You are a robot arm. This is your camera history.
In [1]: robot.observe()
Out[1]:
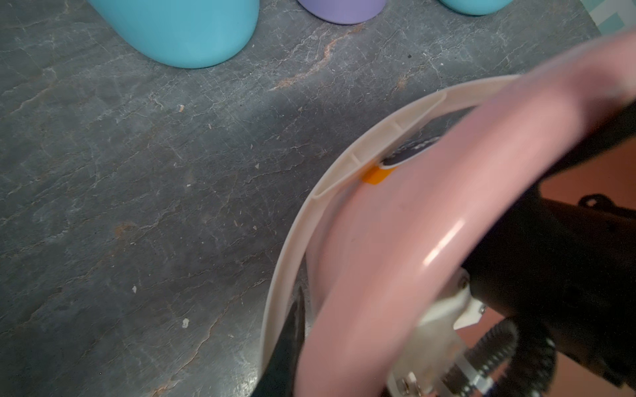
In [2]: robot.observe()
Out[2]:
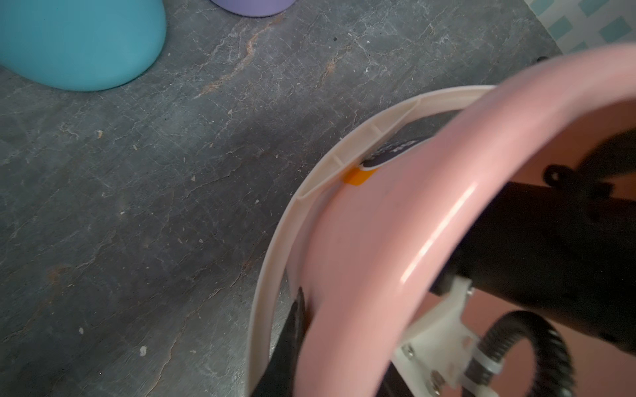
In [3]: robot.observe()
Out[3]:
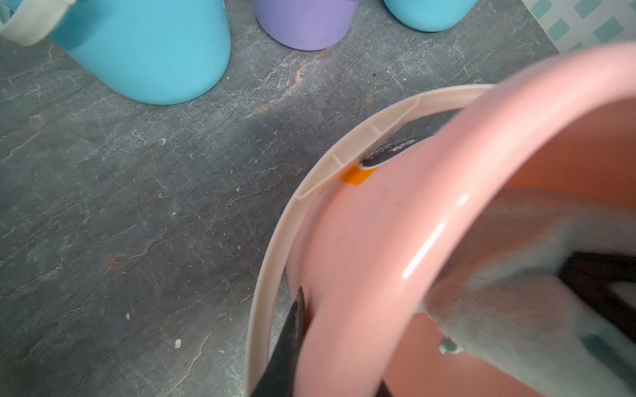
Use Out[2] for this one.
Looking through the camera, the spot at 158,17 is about 248mm away.
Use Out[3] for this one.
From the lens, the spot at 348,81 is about 349mm away.
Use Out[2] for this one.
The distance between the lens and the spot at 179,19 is 294mm.
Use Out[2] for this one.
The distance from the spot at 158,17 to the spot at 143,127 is 116mm.
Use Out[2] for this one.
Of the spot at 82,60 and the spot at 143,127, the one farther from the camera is the spot at 143,127.
